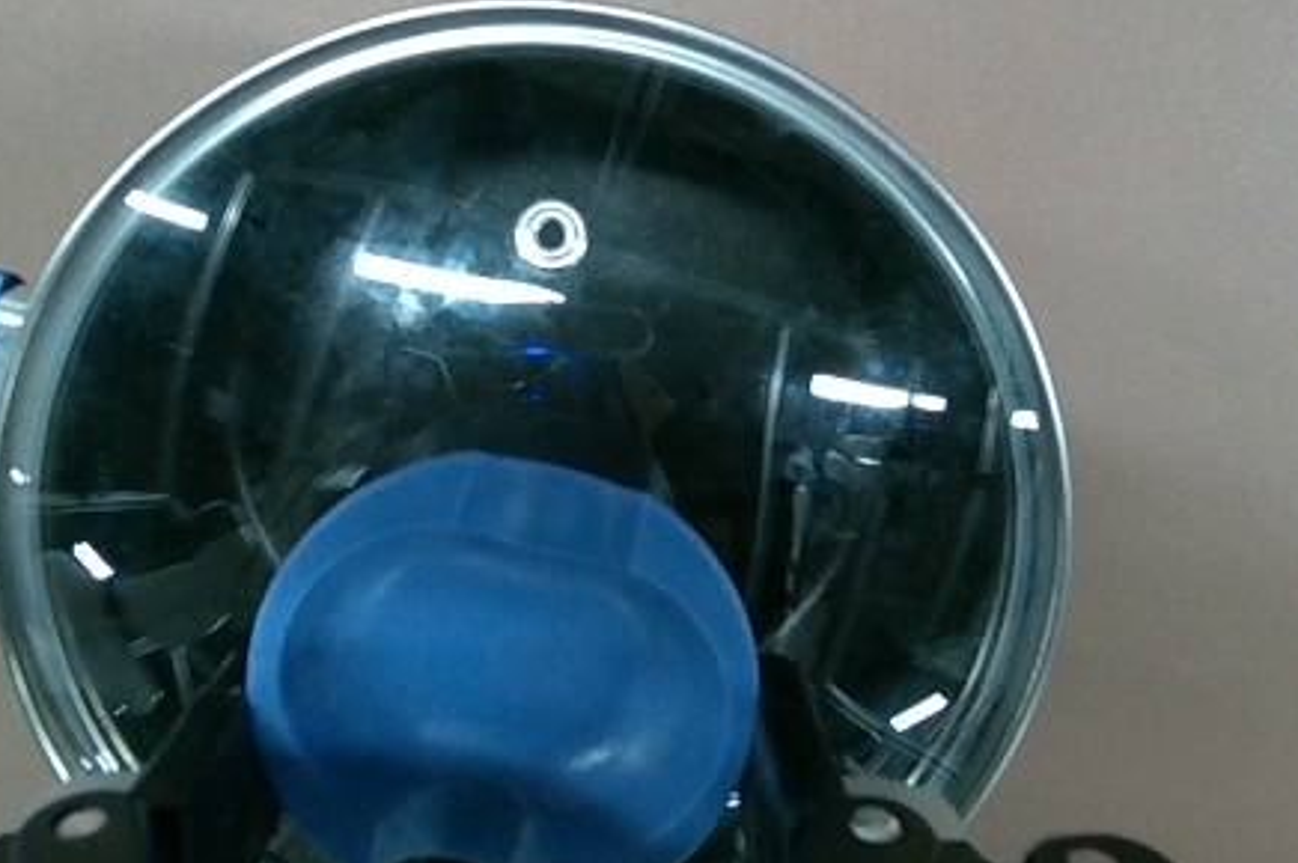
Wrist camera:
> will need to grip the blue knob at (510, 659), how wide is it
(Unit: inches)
Close to 2.3 in.
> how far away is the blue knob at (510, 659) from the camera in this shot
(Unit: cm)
It's roughly 12.8 cm from the lens.
